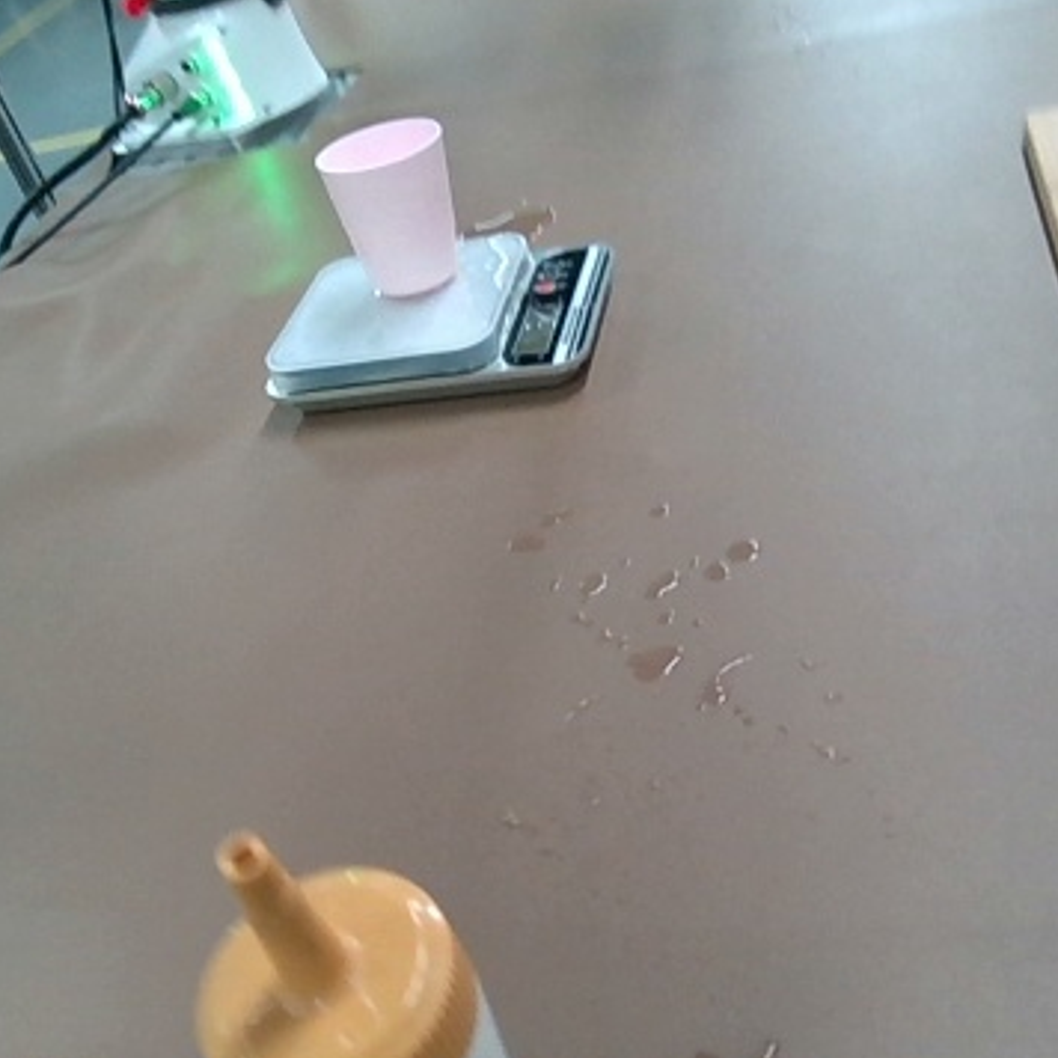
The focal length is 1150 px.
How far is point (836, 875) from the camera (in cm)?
39.5
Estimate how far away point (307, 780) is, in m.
0.49
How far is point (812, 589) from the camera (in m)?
0.50
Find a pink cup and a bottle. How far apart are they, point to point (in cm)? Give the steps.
Pink cup: pixel (381, 170), depth ~ 63.7 cm
Bottle: pixel (343, 1017), depth ~ 21.3 cm
Difference in the image plane ~ 34.8 cm
Depth difference = 63.7 - 21.3 = 42.4 cm
Total distance = sqrt(difference in the image plane**2 + depth difference**2) = sqrt(34.8**2 + 42.4**2) = 54.9 cm
